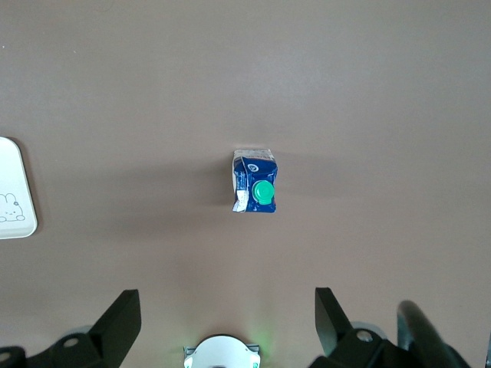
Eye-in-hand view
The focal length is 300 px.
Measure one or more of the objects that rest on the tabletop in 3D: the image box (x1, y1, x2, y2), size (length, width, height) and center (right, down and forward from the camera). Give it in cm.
1. blue milk carton: [232, 150, 278, 213]; [7.7, 6.9, 19.4]; [1.4, -1.6, 53.6] cm

